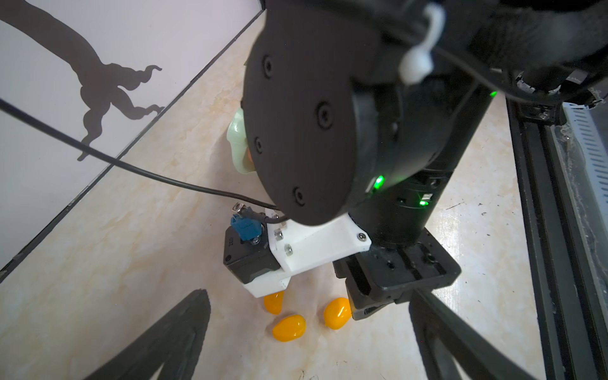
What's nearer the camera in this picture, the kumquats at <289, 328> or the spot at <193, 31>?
the kumquats at <289, 328>
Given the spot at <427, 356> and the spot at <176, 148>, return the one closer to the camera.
the spot at <427, 356>
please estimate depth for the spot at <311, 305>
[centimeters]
about 27.3 centimeters
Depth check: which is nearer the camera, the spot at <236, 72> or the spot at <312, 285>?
the spot at <312, 285>
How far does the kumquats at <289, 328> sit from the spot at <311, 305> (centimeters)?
about 4.0 centimeters
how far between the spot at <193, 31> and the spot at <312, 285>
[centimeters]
about 66.2 centimeters
